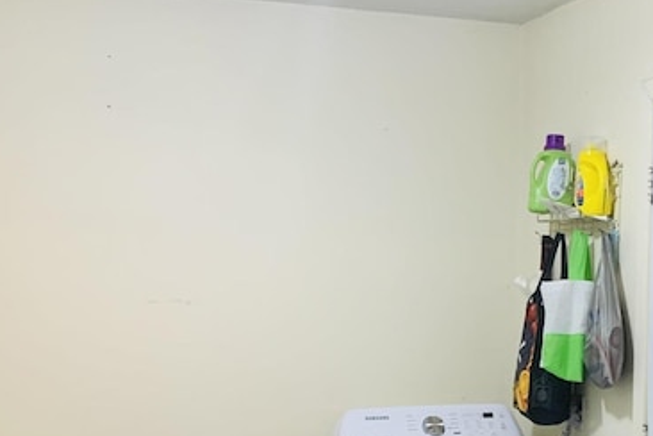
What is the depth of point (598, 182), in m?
3.40
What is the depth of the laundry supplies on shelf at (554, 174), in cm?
353.7
